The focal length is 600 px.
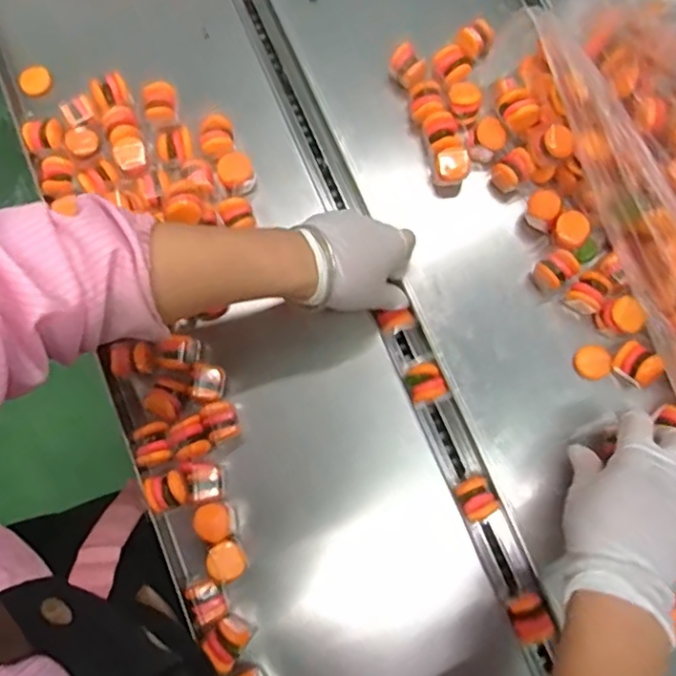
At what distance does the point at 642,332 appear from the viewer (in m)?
0.490

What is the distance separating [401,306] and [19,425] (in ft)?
3.996

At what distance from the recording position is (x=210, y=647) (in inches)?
18.06

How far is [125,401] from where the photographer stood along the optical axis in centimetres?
53.2

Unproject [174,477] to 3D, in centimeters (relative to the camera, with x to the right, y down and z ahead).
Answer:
(-13.3, 11.4, 48.6)

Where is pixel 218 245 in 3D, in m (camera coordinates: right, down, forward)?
(-0.079, -0.061, 0.392)

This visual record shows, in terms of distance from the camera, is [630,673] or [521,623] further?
[521,623]

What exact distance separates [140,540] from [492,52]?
53.6 centimetres

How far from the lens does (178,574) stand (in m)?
0.481

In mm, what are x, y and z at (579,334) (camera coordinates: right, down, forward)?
(207, -3, 513)

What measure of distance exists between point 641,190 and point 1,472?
4.612 ft

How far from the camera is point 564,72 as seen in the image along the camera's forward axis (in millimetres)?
476

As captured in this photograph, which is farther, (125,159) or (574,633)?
(125,159)

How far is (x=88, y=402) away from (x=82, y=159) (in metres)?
0.997

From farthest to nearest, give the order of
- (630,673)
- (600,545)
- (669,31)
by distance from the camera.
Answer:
(669,31)
(600,545)
(630,673)

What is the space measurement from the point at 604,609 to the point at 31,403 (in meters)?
1.368

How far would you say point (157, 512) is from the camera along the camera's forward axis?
1.584ft

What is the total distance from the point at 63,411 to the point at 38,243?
3.876 ft

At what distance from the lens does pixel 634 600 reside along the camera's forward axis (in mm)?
351

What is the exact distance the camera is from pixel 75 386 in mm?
1412

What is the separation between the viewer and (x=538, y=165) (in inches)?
20.24

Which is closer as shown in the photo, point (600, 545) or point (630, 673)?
point (630, 673)

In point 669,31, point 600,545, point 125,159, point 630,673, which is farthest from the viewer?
point 125,159
